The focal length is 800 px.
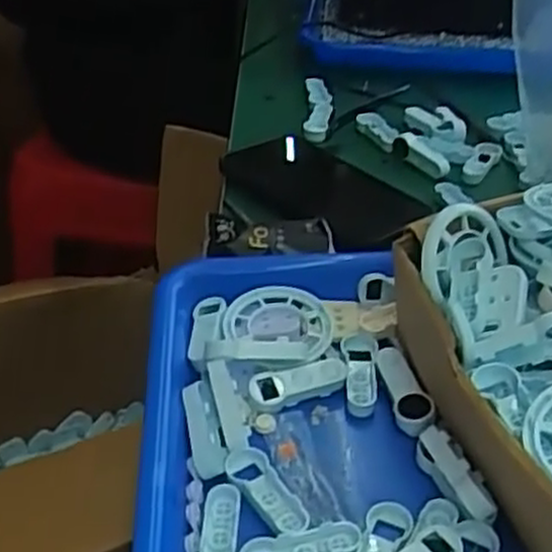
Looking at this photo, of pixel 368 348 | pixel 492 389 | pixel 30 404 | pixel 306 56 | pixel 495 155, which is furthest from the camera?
pixel 30 404

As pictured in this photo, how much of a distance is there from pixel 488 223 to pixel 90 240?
65.3 centimetres

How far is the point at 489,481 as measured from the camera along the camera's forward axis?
0.326m

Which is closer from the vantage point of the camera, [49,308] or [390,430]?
[390,430]

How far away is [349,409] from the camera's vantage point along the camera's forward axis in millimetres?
386

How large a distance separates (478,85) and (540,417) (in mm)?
400

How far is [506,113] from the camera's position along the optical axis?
1.919 feet

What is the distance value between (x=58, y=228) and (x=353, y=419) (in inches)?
26.07

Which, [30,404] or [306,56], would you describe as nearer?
[306,56]

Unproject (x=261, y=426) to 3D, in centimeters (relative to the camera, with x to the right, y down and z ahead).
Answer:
(-0.7, 7.1, 37.5)

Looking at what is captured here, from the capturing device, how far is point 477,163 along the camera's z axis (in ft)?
1.847

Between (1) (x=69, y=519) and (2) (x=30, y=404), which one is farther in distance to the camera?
(2) (x=30, y=404)

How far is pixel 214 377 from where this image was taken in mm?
387

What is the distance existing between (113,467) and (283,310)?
10.86 inches

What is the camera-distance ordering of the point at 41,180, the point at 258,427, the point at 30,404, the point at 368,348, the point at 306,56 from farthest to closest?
the point at 41,180 > the point at 30,404 > the point at 306,56 > the point at 368,348 > the point at 258,427

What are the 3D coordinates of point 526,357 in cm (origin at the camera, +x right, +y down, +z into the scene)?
(10.3, 3.3, 32.9)

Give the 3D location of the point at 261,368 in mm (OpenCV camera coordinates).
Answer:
(-7, 45, 390)

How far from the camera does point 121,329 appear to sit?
0.811m

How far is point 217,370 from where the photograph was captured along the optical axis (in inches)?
15.18

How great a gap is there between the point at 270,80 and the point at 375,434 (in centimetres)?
43.9

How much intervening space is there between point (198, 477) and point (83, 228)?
0.646m

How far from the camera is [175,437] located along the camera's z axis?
0.359m

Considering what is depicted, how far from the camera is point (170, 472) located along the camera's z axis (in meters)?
0.341
